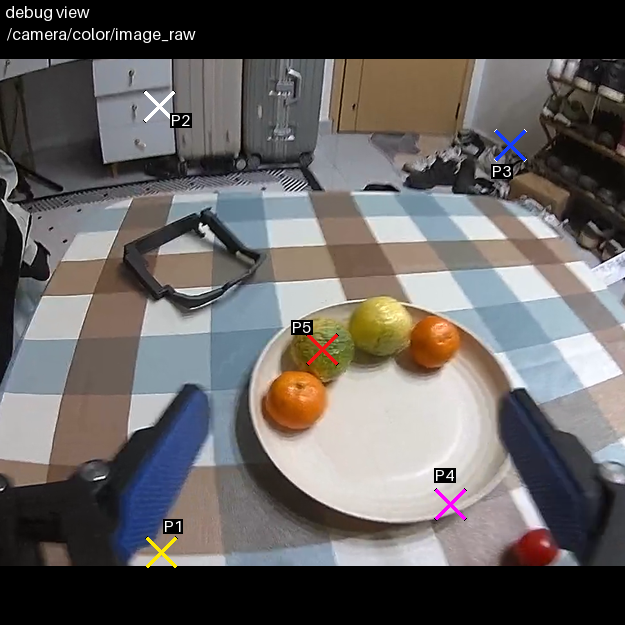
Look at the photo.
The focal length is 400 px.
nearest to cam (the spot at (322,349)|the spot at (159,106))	the spot at (322,349)
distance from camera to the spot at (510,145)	233.6 centimeters
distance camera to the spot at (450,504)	25.1 centimeters
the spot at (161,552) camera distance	23.1 centimeters
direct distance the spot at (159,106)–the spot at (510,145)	225.8 centimeters
